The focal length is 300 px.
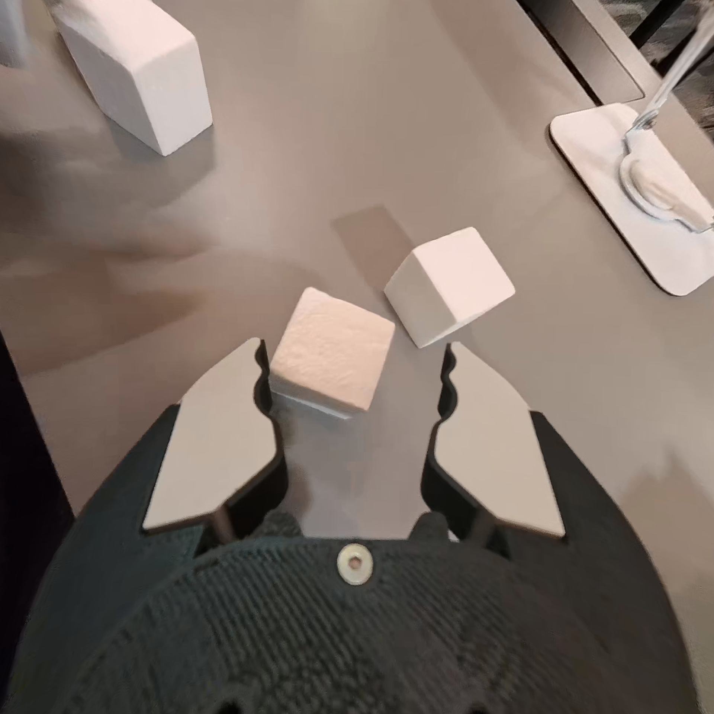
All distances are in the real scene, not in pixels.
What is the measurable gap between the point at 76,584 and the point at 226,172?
23.3cm

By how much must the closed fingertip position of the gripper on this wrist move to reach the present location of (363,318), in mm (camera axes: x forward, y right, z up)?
(2, 4, 12)

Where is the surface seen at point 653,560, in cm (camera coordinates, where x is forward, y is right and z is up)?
(20.7, 20.5, -14.0)

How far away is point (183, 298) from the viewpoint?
178mm

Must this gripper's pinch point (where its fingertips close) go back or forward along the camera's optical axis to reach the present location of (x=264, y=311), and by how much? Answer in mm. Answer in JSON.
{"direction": "forward", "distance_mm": 43}

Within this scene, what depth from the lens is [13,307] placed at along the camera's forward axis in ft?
0.509

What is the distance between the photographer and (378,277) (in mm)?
216

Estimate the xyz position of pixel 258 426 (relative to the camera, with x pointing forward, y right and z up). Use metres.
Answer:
(0.082, -0.027, -0.019)

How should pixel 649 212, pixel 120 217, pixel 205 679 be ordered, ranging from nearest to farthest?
pixel 205 679
pixel 120 217
pixel 649 212

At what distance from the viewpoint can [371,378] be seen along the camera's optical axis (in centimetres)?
14.1

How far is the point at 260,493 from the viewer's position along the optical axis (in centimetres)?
6.9

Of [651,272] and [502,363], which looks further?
[651,272]

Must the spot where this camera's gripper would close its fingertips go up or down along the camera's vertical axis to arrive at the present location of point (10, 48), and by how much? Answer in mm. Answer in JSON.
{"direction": "up", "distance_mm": 115}

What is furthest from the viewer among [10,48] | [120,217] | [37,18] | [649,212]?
[649,212]

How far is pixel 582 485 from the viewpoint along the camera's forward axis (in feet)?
0.224

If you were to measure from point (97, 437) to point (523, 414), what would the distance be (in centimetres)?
19.0

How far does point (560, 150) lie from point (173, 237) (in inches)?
14.92

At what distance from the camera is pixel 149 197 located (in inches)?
7.45

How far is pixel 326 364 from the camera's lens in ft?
0.450

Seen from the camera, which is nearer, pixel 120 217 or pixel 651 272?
pixel 120 217

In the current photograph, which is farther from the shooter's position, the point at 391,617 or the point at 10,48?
the point at 10,48

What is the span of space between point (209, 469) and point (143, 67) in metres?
0.212

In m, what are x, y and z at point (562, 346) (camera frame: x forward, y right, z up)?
(0.241, 0.165, 0.009)

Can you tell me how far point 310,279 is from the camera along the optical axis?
0.663 feet

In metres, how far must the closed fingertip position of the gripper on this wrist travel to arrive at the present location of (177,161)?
0.181

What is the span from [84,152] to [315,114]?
0.534ft

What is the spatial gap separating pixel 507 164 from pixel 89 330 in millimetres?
356
